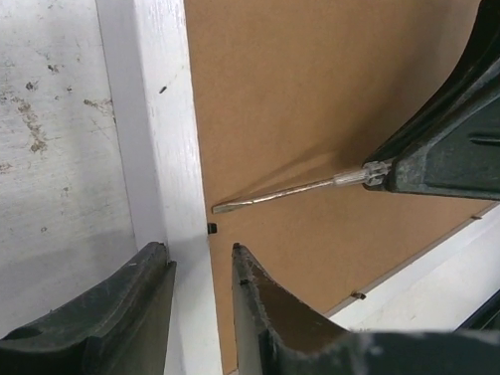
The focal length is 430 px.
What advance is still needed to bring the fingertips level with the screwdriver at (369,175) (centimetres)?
4.1 centimetres

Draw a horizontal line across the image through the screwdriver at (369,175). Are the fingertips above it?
no

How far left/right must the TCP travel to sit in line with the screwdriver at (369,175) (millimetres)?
69 millimetres to the right

